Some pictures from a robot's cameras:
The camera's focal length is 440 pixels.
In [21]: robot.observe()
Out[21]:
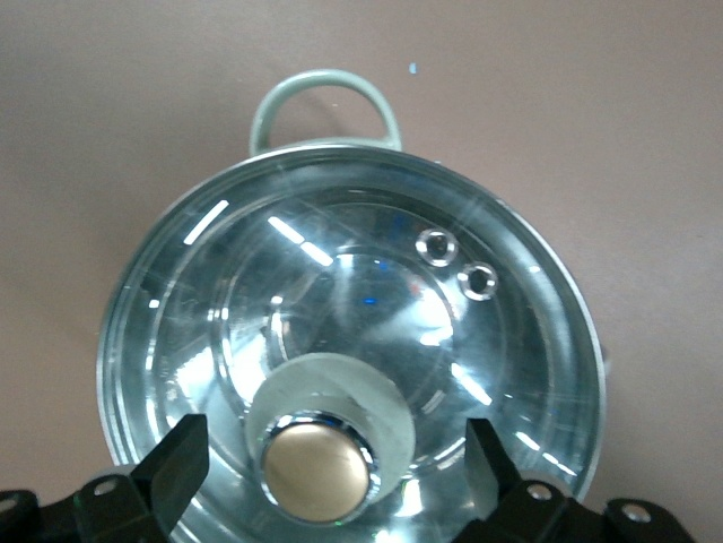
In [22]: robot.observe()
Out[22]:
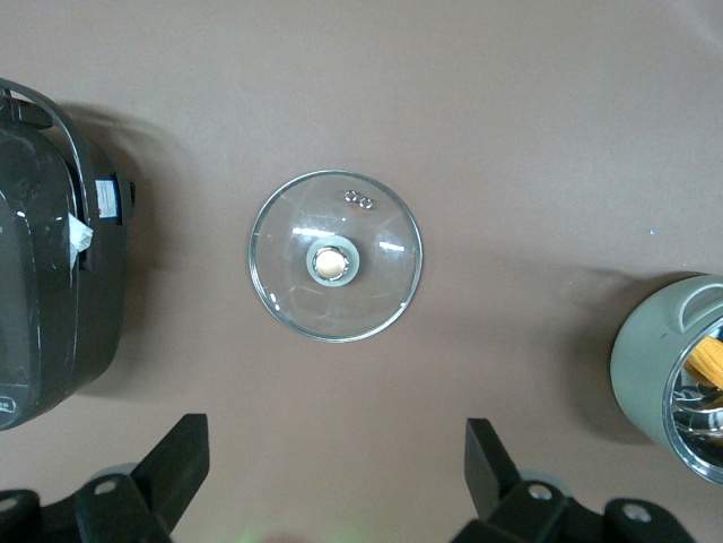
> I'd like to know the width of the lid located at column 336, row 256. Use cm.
24.1cm.
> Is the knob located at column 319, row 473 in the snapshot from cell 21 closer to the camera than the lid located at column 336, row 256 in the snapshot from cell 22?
Yes.
